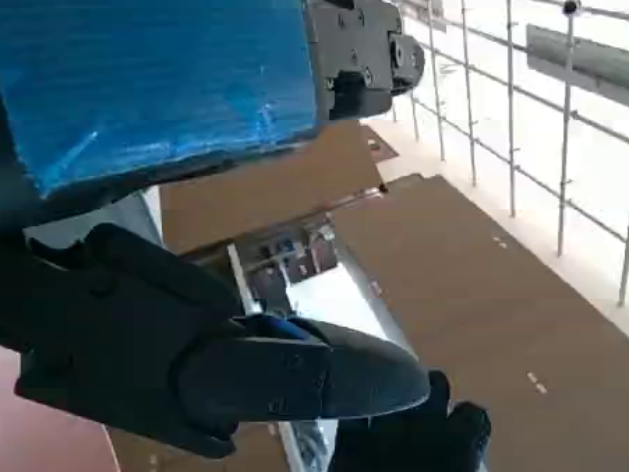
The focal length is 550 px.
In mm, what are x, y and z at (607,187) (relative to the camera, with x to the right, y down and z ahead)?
(1866, -306, 3415)

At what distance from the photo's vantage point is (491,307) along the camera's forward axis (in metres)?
2.937

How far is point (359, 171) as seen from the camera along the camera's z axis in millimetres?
4206

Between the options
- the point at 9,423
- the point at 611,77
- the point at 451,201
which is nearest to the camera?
the point at 9,423

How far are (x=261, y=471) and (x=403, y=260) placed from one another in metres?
1.543

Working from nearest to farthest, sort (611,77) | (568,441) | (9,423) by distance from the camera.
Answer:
(9,423) → (568,441) → (611,77)

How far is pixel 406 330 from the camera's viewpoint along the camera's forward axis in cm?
294.3

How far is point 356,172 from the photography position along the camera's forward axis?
4196mm

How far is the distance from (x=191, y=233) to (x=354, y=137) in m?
1.494

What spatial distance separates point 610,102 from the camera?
3194mm

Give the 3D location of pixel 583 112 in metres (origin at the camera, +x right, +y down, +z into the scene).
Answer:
(1.687, -0.772, 3.381)

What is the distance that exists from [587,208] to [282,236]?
210.4 centimetres

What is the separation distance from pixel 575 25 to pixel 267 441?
9.560ft

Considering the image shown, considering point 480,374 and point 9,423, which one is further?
point 480,374

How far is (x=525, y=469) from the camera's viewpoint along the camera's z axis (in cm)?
219.9

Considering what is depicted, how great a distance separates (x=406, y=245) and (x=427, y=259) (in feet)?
0.637

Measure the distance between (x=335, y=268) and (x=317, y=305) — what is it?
0.386 meters

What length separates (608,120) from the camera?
323.3 cm

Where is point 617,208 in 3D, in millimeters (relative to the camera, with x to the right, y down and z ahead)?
(1916, -172, 3385)

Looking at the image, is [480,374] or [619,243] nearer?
[480,374]

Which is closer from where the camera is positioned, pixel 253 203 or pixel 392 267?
pixel 392 267

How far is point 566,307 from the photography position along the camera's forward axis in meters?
2.839

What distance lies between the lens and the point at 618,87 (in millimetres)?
3065
